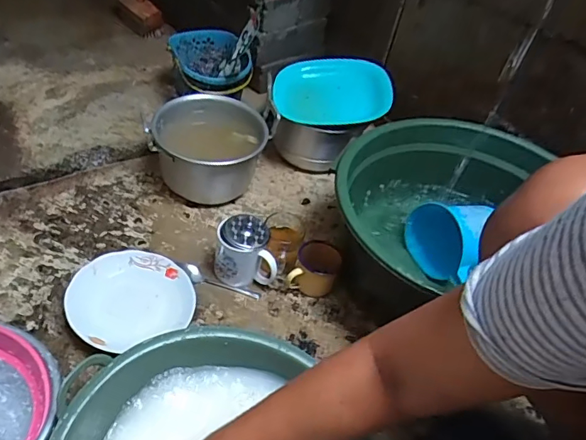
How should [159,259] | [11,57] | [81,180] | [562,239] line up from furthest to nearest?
[11,57]
[81,180]
[159,259]
[562,239]

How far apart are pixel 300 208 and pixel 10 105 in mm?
678

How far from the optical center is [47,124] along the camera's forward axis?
0.972m

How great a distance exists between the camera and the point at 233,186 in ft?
3.020

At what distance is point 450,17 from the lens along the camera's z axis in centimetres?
95.4

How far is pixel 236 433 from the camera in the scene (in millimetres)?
444

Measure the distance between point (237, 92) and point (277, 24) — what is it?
0.612 feet

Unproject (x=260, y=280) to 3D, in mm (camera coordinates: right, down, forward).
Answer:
(-59, 106, 806)

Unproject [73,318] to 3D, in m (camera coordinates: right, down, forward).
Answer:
(-0.322, 0.142, 0.639)

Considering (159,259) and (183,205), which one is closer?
(159,259)

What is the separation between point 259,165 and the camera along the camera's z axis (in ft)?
3.447

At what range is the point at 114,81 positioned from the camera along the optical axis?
3.742 ft

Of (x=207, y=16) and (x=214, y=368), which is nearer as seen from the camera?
(x=214, y=368)

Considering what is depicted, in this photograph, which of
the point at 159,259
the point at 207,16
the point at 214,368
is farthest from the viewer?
the point at 207,16

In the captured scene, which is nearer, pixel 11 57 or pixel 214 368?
pixel 214 368

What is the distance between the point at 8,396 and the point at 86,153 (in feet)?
1.795

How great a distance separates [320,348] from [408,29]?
0.643 meters

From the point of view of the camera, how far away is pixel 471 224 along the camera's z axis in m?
0.822

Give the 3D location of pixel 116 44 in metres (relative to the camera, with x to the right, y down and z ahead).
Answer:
(-0.492, -0.476, 1.316)

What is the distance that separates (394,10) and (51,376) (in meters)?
1.006

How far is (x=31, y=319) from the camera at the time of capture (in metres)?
0.669

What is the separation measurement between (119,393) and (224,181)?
463 millimetres

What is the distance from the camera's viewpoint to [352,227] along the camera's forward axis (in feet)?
2.337
